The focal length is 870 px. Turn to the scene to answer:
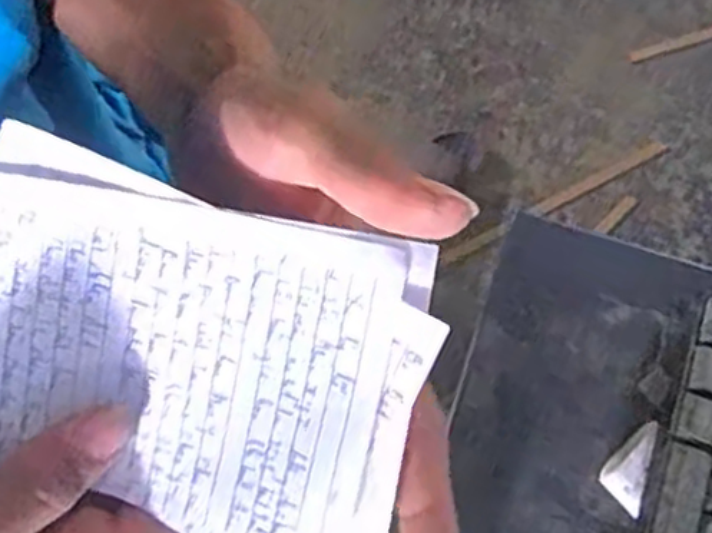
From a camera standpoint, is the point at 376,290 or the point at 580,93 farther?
the point at 580,93

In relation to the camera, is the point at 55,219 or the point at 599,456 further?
the point at 599,456

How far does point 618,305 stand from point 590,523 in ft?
0.367

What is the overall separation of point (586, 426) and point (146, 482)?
10.36 inches

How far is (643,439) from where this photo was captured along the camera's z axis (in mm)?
435

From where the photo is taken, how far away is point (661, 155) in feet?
4.876

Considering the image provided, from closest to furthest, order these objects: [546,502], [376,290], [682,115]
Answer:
[376,290] → [546,502] → [682,115]

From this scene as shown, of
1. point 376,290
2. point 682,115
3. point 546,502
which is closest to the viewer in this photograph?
point 376,290

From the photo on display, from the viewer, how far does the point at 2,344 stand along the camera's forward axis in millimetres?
259

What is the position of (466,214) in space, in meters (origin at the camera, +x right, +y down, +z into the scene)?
(0.026, -0.012, 0.206)

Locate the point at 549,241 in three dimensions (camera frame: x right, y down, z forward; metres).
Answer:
(0.105, -0.014, 0.477)

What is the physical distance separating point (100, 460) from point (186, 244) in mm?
68

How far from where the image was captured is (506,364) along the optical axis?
1.539 ft

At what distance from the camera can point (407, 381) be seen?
0.243 meters

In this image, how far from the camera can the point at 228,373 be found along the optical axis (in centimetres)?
25.5

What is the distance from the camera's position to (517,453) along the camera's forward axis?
17.82 inches

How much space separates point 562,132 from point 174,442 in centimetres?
137.1

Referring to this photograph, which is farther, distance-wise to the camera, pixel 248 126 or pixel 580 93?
pixel 580 93

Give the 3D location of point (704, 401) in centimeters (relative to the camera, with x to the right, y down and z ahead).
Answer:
(16.4, 6.4, 41.7)

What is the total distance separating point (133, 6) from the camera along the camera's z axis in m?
0.309

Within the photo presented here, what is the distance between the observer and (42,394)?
0.262 meters

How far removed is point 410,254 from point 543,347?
246mm

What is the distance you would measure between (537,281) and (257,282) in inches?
10.21
